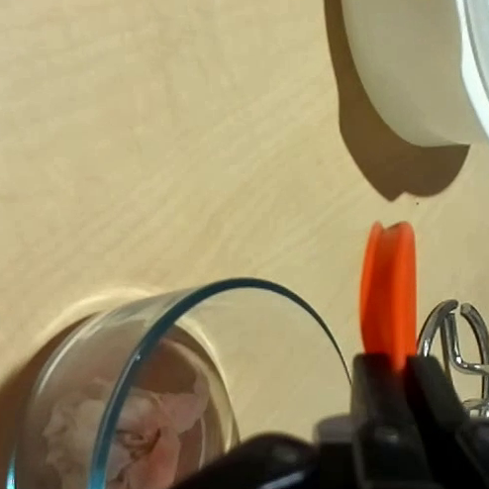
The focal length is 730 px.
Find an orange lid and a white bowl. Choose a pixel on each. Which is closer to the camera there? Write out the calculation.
Orange lid: pixel (386, 310), depth: about 16.7 cm
White bowl: pixel (469, 33), depth: about 40.5 cm
Comparison: 16.7 < 40.5
Answer: orange lid
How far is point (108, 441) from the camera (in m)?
0.228
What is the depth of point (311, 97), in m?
0.434
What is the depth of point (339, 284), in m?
0.457
